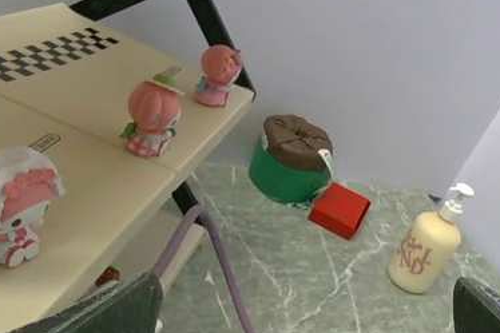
Operator: what sideways move puts the gripper in line with the small pink-and-white toy seen at (0,199)? Round it.
Robot: Left: 15 cm.
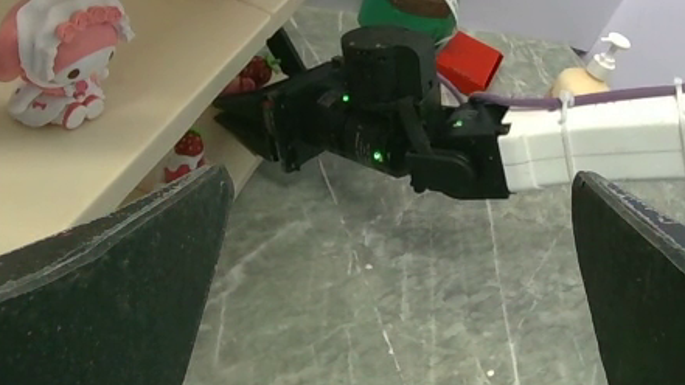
Operator: what sideways move puts the gripper in line with the pink bear toy seen at (56,39)? Round it.
Robot: Left: 13 cm.
